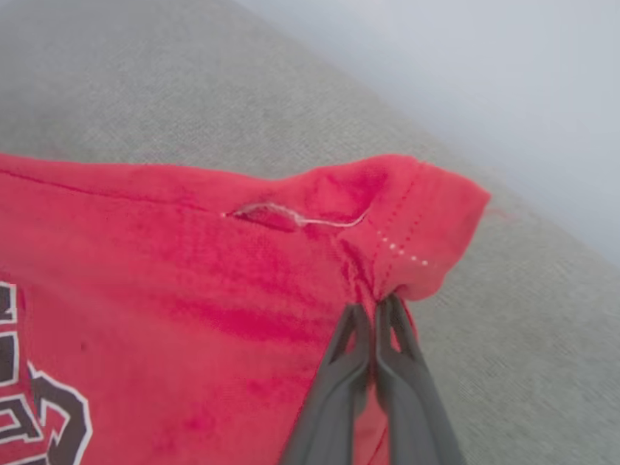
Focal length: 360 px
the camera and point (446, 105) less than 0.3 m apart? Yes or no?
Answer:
no
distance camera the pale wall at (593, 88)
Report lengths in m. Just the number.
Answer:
0.282
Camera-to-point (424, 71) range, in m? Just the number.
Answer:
0.391
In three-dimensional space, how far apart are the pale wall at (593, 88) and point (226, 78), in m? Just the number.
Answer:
0.324
